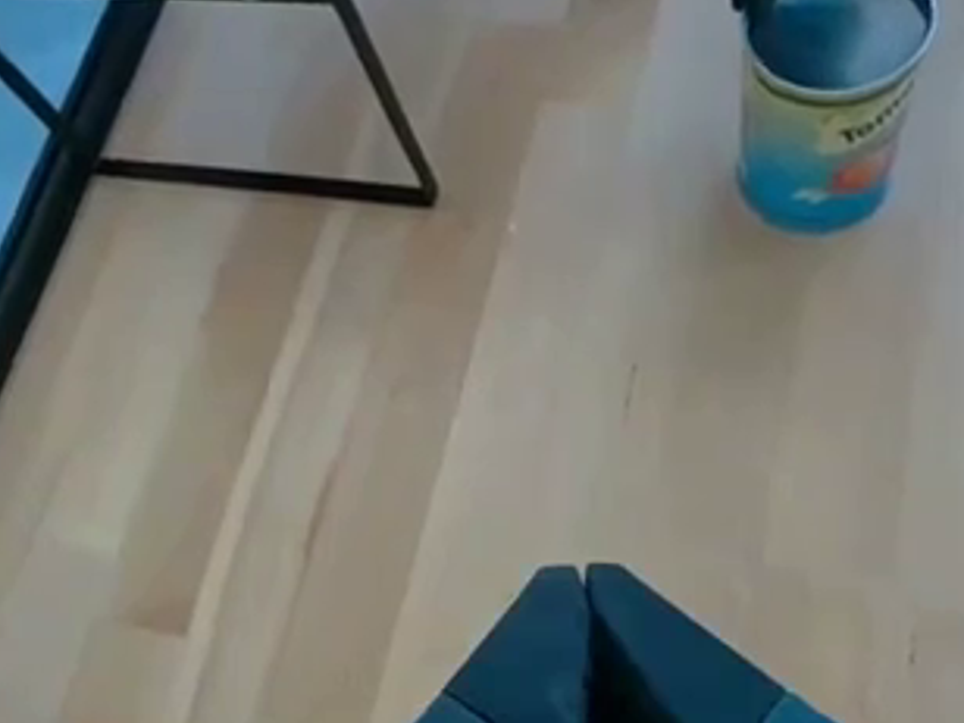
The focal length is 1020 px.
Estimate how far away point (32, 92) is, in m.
0.503
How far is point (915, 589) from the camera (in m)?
0.389
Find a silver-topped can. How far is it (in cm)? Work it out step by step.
Pixel: (840, 35)
Endpoints: (747, 63), (903, 110)
Apparent span = √((903 − 747)² + (110 − 63)²) = 163 px
Real span ≈ 6.2 cm
Distance = focal length × real span ÷ apparent span = 1020 × 6.2 ÷ 163 = 38.8 cm
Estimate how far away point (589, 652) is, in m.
0.084
